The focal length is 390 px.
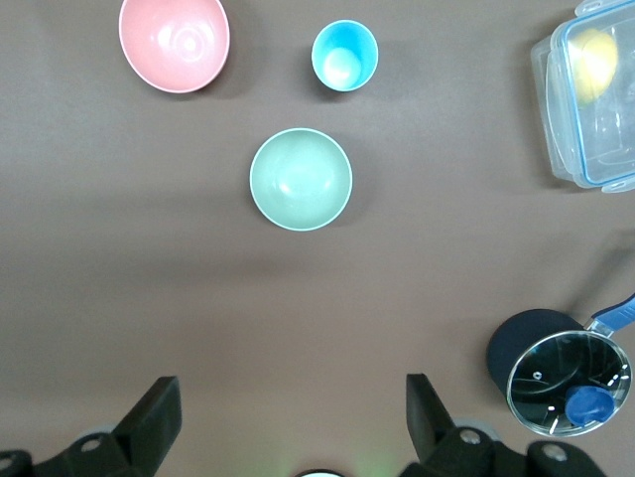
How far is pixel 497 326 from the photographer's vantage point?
24.27 inches

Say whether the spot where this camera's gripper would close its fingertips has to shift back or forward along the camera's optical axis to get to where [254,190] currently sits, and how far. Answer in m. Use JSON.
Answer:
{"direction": "forward", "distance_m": 0.366}

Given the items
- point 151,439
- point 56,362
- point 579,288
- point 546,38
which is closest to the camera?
point 151,439

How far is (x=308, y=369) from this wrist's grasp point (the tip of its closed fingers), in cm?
50.0

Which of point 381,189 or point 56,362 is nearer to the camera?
point 381,189

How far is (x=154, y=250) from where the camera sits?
59.0 cm

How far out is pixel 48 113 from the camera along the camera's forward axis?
0.538 m

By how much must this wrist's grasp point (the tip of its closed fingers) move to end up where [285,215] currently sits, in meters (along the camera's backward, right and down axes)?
(-0.385, -0.039, -0.095)

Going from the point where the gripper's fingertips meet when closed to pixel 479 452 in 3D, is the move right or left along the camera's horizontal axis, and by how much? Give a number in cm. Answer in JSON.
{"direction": "right", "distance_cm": 5.2}

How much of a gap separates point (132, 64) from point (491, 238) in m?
0.555

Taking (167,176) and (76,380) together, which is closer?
(167,176)

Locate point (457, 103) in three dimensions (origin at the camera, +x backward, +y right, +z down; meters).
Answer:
(-0.533, 0.192, -0.190)

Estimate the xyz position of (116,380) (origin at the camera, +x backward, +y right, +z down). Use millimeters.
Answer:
(-645, -345, 237)

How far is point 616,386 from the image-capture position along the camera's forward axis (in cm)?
55.3

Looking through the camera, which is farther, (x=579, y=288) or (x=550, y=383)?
(x=579, y=288)

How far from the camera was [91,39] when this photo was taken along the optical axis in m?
0.514

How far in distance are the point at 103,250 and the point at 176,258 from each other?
0.113m

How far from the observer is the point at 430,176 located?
559mm

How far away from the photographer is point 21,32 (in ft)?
1.678

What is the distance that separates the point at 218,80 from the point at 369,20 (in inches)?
8.66

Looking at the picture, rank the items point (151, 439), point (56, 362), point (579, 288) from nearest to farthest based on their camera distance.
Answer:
point (151, 439), point (579, 288), point (56, 362)

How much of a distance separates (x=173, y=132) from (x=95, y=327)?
1.125ft

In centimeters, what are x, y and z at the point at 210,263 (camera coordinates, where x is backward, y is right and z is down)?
(-59.5, -16.9, 3.7)

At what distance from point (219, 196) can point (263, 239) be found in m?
0.091

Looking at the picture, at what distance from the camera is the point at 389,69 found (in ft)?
1.719

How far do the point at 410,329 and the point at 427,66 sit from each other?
39.3 cm

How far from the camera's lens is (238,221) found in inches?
22.78
